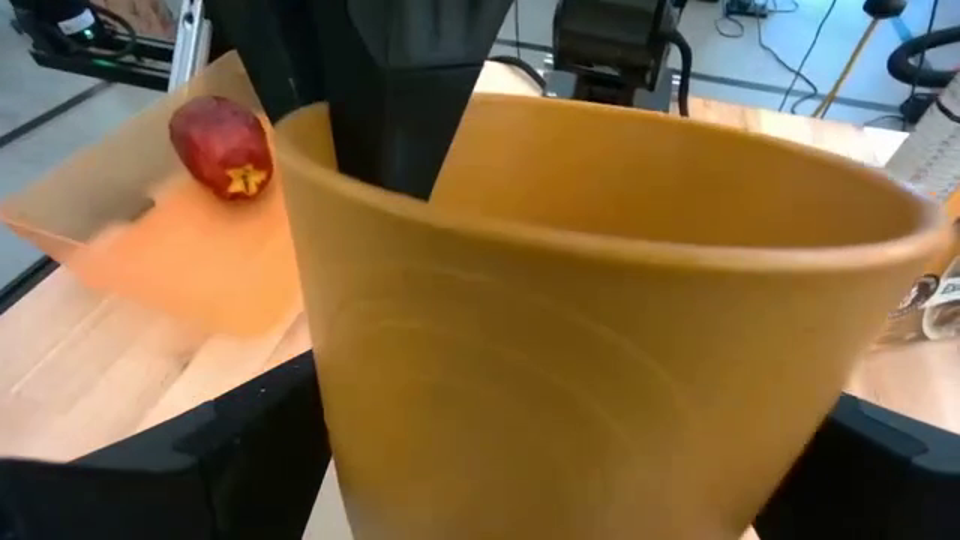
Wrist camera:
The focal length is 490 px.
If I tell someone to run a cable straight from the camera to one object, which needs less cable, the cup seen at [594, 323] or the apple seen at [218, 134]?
the cup
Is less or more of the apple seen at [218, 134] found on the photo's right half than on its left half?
less
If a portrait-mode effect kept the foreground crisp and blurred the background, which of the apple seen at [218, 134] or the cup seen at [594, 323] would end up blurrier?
the apple
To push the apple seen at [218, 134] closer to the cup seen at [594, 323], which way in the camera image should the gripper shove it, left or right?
right
